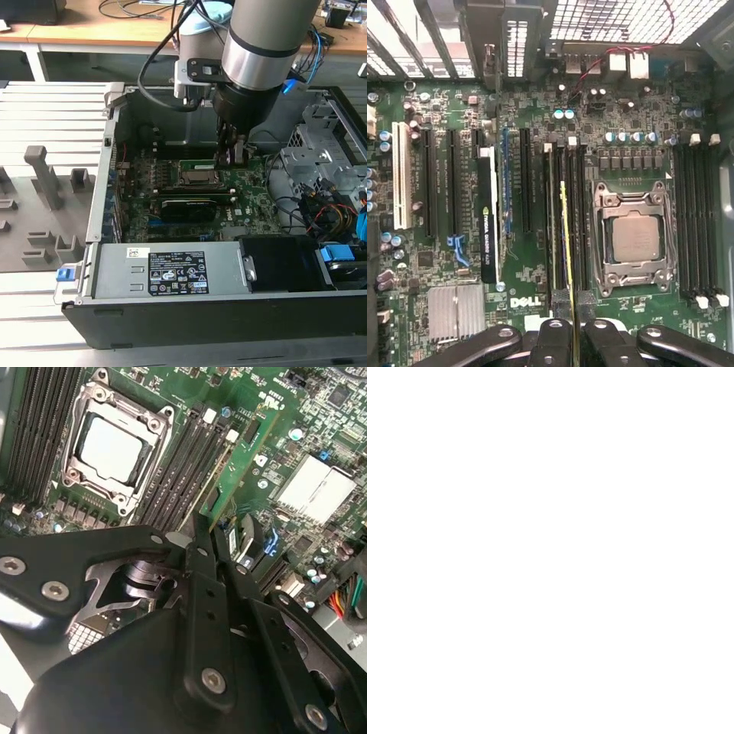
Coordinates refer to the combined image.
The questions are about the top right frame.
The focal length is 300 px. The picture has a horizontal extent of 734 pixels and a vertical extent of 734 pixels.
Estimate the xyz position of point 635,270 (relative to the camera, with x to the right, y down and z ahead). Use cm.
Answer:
(7.7, 7.8, 27.0)

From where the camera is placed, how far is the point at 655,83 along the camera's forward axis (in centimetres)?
28.8

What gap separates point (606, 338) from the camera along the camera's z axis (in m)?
0.099

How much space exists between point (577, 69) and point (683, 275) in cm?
21.1

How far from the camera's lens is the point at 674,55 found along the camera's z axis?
0.267m

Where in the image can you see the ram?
(567, 253)

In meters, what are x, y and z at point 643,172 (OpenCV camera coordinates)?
(0.087, -0.010, 0.282)

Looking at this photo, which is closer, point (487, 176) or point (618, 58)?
point (487, 176)

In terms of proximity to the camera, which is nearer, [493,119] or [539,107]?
[493,119]

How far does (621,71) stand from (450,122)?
152 millimetres

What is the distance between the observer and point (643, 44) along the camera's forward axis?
0.820 ft

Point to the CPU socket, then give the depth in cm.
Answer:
[634, 239], 27.0 cm

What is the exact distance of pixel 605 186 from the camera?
27.6 cm

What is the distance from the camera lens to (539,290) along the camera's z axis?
263mm

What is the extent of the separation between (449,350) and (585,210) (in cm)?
19.4

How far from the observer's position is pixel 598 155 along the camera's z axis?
0.276 metres

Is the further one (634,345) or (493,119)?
(493,119)

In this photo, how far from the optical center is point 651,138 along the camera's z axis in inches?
10.87

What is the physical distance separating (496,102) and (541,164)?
86mm
